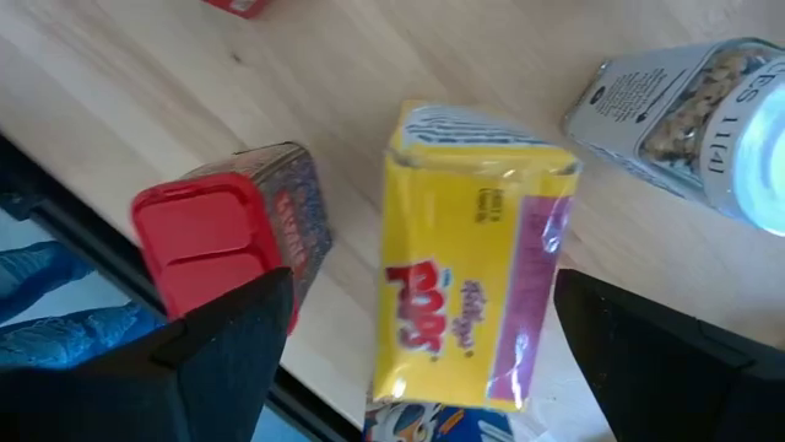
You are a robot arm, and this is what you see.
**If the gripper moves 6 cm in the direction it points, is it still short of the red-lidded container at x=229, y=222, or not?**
no

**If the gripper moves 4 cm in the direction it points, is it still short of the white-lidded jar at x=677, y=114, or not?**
no

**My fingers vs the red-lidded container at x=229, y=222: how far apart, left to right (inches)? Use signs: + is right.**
-2.6

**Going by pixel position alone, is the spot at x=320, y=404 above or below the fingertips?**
below

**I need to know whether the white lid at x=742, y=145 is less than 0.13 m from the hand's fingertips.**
yes

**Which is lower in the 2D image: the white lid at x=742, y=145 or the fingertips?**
the fingertips

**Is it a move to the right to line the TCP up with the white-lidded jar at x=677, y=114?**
yes

